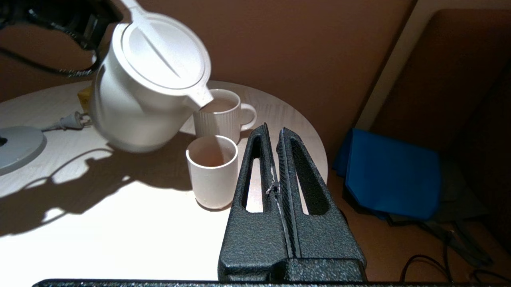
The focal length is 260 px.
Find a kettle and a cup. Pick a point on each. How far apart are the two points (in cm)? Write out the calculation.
Kettle: at (149, 91), depth ≈ 27.1 cm
Cup: at (212, 150), depth ≈ 38.7 cm
Offset in the image plane ≈ 8.0 cm
Depth offset = 38.7 - 27.1 = 11.6 cm
Total distance = √(offset in the image plane² + depth offset²) = √(8.0² + 11.6²) = 14.1 cm
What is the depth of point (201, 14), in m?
0.637
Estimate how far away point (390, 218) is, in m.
0.698
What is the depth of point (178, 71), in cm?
29.5
